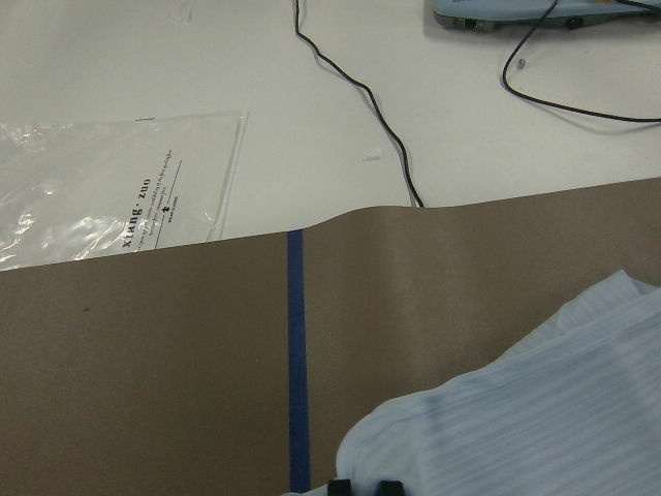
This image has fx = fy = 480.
Behind point (x=598, y=74), at a greater camera distance, sits point (x=118, y=119), by 0.086m.
Of point (x=492, y=382) and point (x=223, y=102), the camera is farther from point (x=223, y=102).
Between point (x=233, y=468) and point (x=417, y=415), the distance is 0.095m.
Relative to the camera, point (x=498, y=119) sits at a depth of 0.474m.
Along the camera's viewing axis, point (x=233, y=468) is 0.234m out.
The distance from the camera to point (x=417, y=415) comes out to 0.212m.
The distance separating point (x=118, y=119) and point (x=492, y=382) is roughly 0.527m.
The estimated distance from point (x=223, y=102) to point (x=598, y=74) is 0.401m.
